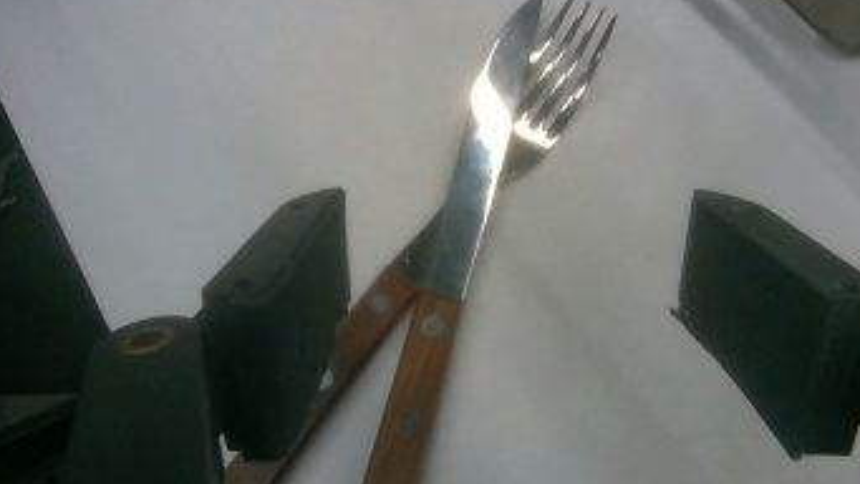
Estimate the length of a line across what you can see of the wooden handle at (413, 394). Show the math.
True size: about 1.4 cm
Endpoints: (391, 389), (438, 401)
Size in pixels = sqrt((438 - 391)^2 + (401 - 389)^2) = 49 px
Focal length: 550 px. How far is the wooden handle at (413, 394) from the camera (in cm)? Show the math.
Distance = focal length * true size / size in pixels = 550 * 1.4 / 49 = 15.7 cm
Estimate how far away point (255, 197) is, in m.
0.19
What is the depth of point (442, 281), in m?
0.17
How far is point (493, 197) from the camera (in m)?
0.17
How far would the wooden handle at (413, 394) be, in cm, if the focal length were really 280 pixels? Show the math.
Distance = focal length * true size / size in pixels = 280 * 1.4 / 49 = 8.0 cm
